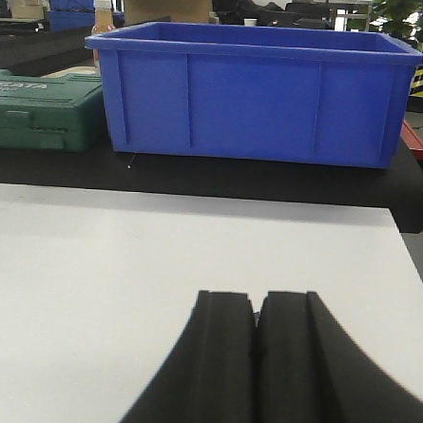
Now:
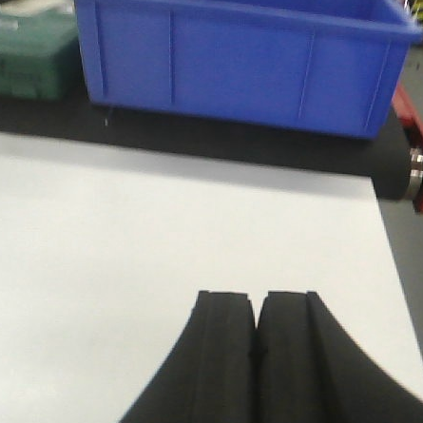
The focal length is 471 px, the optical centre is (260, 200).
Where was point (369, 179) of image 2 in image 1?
[387, 210]
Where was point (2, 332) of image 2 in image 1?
[27, 349]
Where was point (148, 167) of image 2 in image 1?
[169, 204]
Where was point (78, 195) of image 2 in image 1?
[102, 229]
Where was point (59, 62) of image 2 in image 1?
[84, 115]
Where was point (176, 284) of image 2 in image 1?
hidden
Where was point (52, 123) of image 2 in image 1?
[77, 170]
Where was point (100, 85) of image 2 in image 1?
[122, 132]
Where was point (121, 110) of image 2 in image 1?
[142, 155]
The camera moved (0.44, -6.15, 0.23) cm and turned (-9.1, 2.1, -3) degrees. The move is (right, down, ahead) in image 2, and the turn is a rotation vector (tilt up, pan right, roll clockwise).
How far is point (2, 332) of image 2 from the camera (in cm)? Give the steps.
Match in image 1: (27, 349)
Lens distortion: small
With the camera's turn undone = (27, 349) rotated by (9.1, -2.1, 3) degrees = (8, 260)
Disparity in y = 260 - 332 = -72 px
Pixels from centre = 260 - 200 = 60 px
Depth = (focal length × move down - pixels from centre × move ahead) / disparity = (471 × (-6.15) - 60 × 0.23) / (-72) = (-2896.65 - 13.8) / (-72) = -2910.45 / (-72) = 40.4 cm
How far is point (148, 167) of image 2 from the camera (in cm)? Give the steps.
Match in image 1: (169, 204)
Lens distortion: small
With the camera's turn undone = (169, 204) rotated by (9.1, -2.1, 3) degrees = (152, 123)
Disparity in y = 123 - 167 = -44 px
Pixels from centre = 123 - 200 = -77 px
Depth = (focal length × move down - pixels from centre × move ahead) / disparity = (471 × (-6.15) - (-77) × 0.23) / (-44) = (-2896.65 - (-17.71)) / (-44) = -2878.94 / (-44) = 65.4 cm
